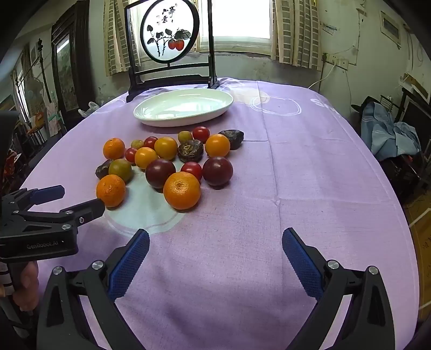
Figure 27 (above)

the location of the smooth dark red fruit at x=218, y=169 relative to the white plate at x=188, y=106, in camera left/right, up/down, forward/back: 0.080 m right, 0.197 m down and 0.222 m back
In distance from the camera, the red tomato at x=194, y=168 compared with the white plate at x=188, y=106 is closer.
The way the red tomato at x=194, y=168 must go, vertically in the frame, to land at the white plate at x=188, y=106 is up.
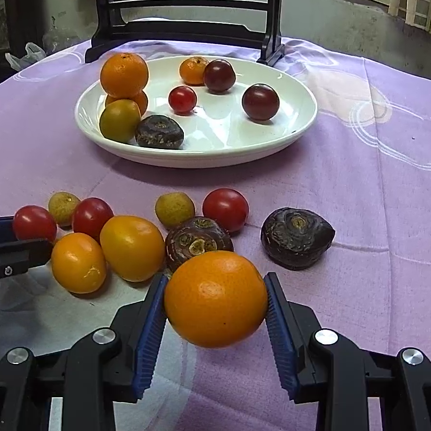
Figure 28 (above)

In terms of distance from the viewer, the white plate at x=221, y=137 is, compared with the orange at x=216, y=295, farther.
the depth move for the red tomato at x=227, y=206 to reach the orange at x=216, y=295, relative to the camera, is closer
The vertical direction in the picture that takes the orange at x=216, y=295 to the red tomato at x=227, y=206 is up.
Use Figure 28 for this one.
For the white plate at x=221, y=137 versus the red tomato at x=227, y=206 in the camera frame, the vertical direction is up.
